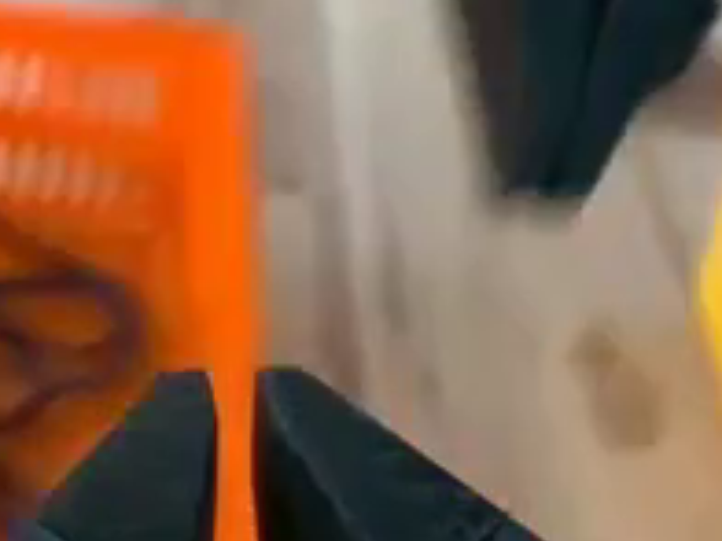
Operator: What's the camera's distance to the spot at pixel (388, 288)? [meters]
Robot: About 0.311 meters.
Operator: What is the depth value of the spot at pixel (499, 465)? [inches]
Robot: About 11.2 inches.
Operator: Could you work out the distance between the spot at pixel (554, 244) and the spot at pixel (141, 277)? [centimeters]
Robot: About 11.5 centimeters.
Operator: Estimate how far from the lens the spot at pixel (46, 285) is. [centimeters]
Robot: About 27.6 centimeters.
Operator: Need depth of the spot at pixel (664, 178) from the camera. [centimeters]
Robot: About 36.5 centimeters.
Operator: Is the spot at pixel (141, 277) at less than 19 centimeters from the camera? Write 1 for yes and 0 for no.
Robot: 0
